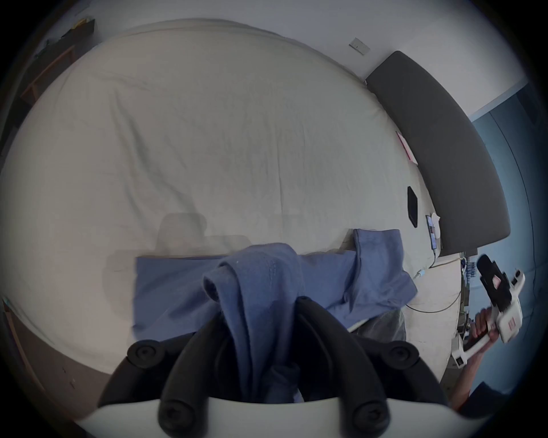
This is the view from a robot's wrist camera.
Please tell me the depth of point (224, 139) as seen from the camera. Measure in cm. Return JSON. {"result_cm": 20.7}
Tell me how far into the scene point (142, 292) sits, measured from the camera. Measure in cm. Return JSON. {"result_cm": 12.0}
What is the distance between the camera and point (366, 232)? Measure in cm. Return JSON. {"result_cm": 24.5}
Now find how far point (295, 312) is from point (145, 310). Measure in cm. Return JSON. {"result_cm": 15.9}
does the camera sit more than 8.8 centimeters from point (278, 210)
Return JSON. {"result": true}
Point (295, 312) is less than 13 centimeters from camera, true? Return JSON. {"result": true}
